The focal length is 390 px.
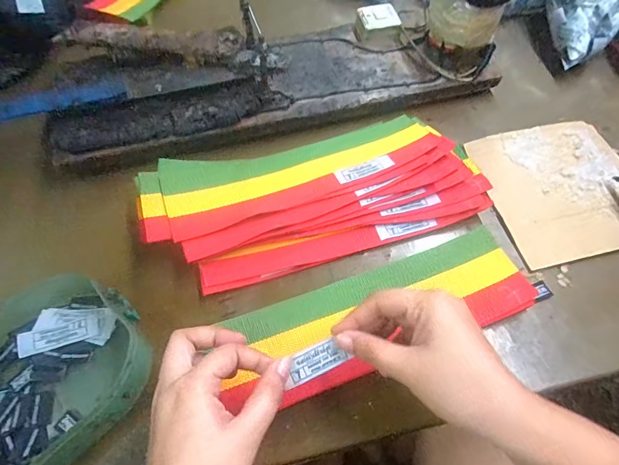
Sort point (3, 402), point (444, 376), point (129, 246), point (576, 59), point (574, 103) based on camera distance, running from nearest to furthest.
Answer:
point (444, 376), point (3, 402), point (129, 246), point (576, 59), point (574, 103)

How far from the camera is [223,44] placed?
425 mm

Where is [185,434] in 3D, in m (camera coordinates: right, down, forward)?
(-0.069, 0.112, 0.219)

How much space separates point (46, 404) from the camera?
31.6cm

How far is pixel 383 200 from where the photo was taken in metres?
0.392

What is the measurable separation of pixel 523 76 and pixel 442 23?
0.251 meters

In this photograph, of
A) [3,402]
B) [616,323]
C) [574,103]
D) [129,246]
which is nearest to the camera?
[3,402]

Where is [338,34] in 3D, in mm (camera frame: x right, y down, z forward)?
(37, -259, 515)

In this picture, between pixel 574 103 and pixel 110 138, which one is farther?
pixel 574 103

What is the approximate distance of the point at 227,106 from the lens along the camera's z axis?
43.6cm

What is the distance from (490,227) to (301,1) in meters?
0.516

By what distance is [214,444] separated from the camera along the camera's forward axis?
21.9cm

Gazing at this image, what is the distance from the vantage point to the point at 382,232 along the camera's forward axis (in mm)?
384

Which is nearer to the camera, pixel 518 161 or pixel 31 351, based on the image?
pixel 31 351

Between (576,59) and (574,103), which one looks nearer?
(576,59)

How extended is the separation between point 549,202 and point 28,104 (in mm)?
563

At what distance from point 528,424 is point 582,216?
264mm

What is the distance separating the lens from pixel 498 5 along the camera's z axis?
15.91 inches

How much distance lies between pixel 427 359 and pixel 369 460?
36.4 centimetres

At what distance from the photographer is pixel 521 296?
331 millimetres

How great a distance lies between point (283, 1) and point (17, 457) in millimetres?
694

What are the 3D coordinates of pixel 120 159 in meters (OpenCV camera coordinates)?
(-0.200, -0.077, 0.418)

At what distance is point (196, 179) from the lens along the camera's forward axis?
40.8 cm
